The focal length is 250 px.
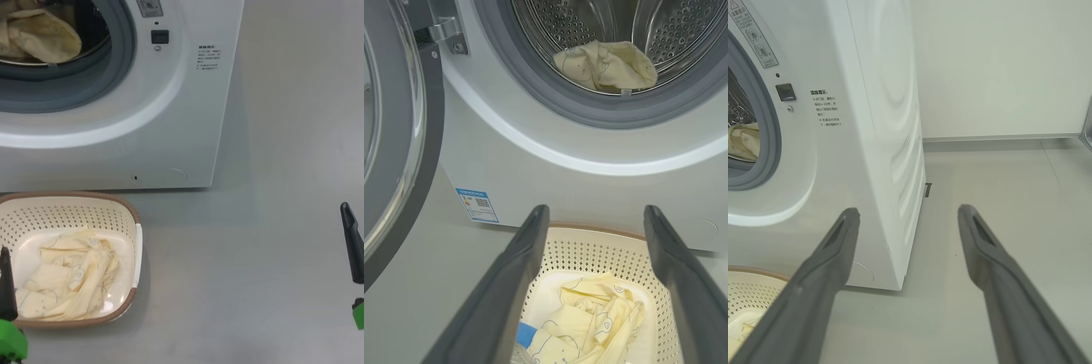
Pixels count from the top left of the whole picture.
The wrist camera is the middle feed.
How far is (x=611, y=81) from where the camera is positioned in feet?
1.249

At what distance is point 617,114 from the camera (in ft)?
1.114

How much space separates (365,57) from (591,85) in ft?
0.918

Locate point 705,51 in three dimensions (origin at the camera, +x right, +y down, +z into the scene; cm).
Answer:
(19.4, -16.3, 27.1)

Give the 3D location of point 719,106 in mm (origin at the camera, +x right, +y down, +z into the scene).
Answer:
(224, -99, 285)

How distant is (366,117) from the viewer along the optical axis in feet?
0.795

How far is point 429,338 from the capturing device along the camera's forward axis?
1.537 ft

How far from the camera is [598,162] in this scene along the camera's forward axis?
0.406 m

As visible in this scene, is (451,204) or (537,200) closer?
(537,200)

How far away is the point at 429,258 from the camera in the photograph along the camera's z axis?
58.5 centimetres

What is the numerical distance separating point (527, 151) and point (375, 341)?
0.424 meters

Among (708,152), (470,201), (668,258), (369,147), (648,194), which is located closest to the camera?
(668,258)

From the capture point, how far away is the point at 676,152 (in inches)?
13.77

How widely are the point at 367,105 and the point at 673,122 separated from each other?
1.117ft

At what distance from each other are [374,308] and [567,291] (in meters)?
0.361

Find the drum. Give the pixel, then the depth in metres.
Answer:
(605, 66), 0.373 metres

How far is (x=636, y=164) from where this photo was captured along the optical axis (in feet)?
1.265

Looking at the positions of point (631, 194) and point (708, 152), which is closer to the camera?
point (708, 152)
